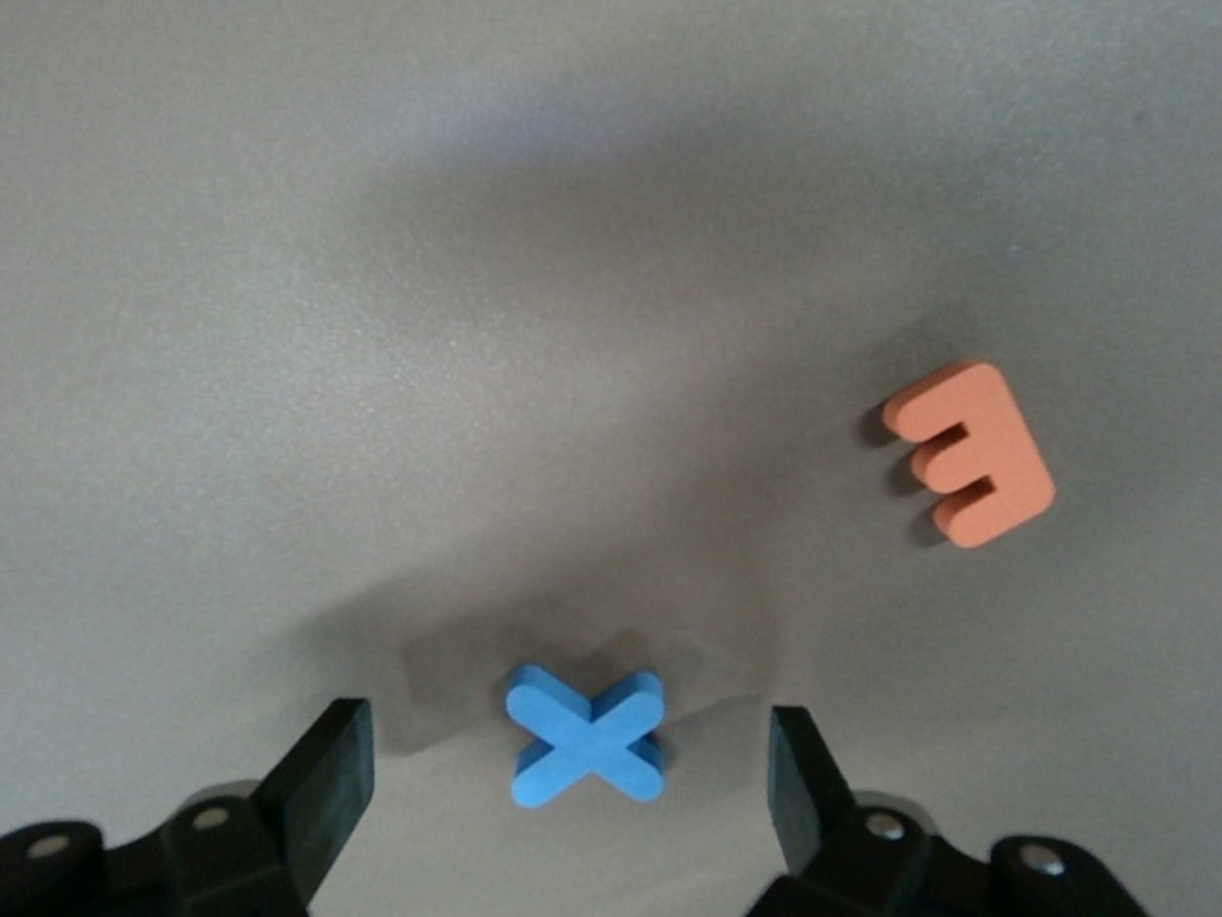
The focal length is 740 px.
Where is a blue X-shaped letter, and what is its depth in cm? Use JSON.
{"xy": [600, 736], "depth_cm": 14.9}
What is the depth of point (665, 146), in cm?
12.8
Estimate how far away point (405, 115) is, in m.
0.13
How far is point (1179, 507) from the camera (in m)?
0.14
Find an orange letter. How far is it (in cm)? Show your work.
Pixel: (978, 457)
Endpoints: (919, 477), (1023, 425)
Span in pixels = √((1023 − 919)² + (477 − 425)²) = 116 px
Physical span ≈ 2.0 cm
Depth = focal length × physical span ÷ span in pixels = 740 × 2.0 ÷ 116 = 12.8 cm
